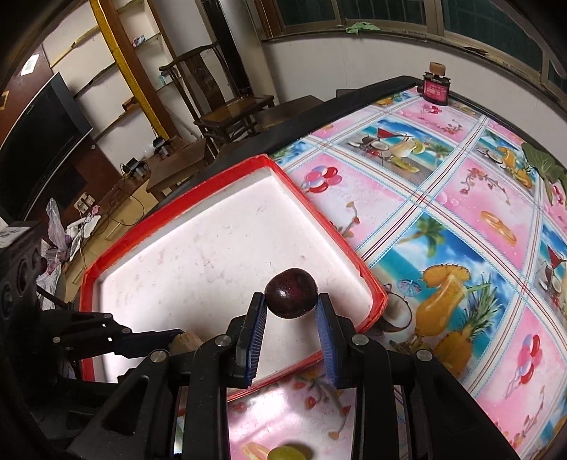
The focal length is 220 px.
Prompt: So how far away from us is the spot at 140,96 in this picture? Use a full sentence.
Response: The depth of the spot at 140,96 is 111.5 centimetres.

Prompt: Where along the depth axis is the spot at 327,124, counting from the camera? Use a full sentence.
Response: From where the picture was taken, the spot at 327,124 is about 30.5 centimetres away.

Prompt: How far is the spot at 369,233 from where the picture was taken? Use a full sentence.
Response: From the viewpoint of this photo, the spot at 369,233 is 18.5 centimetres away.

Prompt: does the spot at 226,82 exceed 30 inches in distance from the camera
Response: yes

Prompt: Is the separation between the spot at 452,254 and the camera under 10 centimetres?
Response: no

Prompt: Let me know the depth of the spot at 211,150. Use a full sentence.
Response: In camera coordinates, the spot at 211,150 has a depth of 104.5 centimetres.

